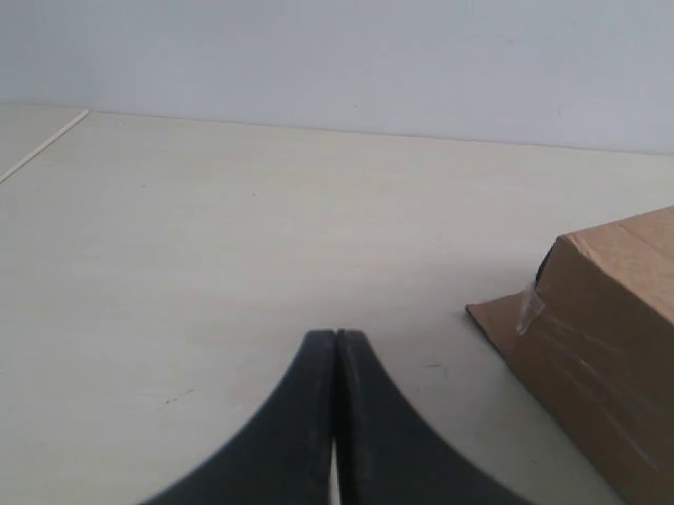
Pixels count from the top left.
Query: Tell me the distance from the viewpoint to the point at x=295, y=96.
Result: 638 mm
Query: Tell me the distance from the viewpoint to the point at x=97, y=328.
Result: 357 mm
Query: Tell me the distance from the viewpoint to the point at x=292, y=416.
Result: 80 mm
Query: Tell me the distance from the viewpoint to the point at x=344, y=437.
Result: 89 mm
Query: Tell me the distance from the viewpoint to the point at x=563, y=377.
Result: 302 mm
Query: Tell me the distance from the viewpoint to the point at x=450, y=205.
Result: 521 mm
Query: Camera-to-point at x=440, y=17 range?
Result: 576 mm
